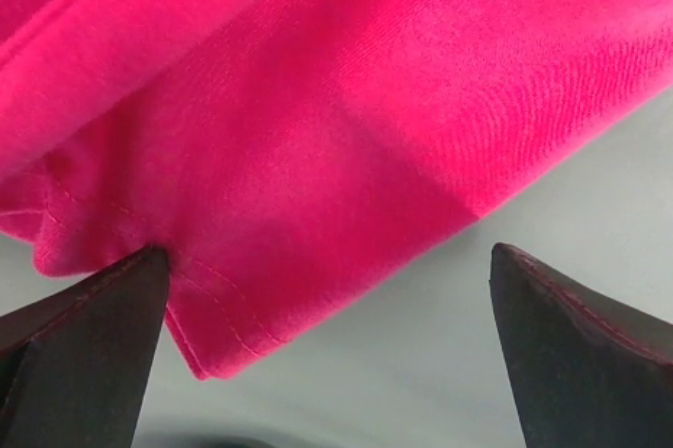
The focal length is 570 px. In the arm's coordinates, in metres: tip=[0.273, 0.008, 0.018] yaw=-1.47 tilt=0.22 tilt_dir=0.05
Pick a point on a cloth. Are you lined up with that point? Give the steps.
Cloth: pixel (269, 60)
Going straight down, the gripper lands at: (327, 260)
Gap right in the image ≈ -0.011 m
Gap up in the image ≈ 0.058 m
Image right, in the arm's axes = (cos(yaw), sin(yaw)) = (cos(-1.47), sin(-1.47)) = (0.101, -0.995)
Image up, in the arm's axes = (-sin(yaw), cos(yaw)) = (0.995, 0.101)
Move = gap right × image right + gap up × image up = -0.011 × (0.101, -0.995) + 0.058 × (0.995, 0.101) = (0.057, 0.017) m
Goal = tip + move = (0.273, 0.008) + (0.057, 0.017) = (0.330, 0.025) m
Distance to move = √(0.057² + 0.017²) = 0.059 m
Lined up (within 0.02 m)? 0.059 ≥ 0.02, so no
